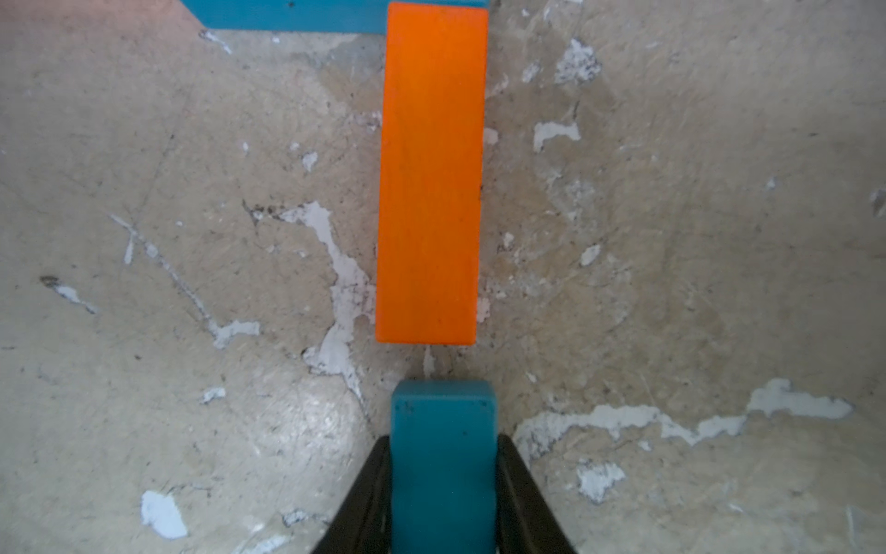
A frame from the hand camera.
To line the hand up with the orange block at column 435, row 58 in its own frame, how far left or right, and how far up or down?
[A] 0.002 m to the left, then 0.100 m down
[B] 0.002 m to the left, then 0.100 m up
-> [B] 0.002 m to the left, then 0.100 m up
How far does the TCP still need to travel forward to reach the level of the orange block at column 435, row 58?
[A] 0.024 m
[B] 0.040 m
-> [B] 0.040 m
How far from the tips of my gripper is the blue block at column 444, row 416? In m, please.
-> 0.018 m
